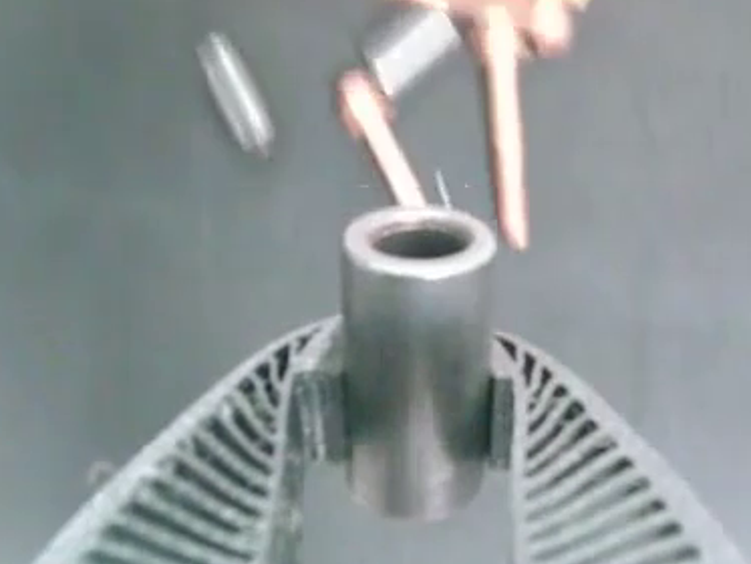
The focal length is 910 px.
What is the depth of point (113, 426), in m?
0.319
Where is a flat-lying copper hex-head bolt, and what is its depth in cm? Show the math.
Location: (502, 43)
Opposite edges: (498, 8), (509, 240)
Size in the image = √((509 - 498)² + (240 - 8)²) = 232 px
Real size ≈ 8.3 cm
Distance from the camera = focal length × real size / size in the image = 910 × 8.3 / 232 = 32.6 cm
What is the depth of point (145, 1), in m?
0.343
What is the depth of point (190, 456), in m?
0.100
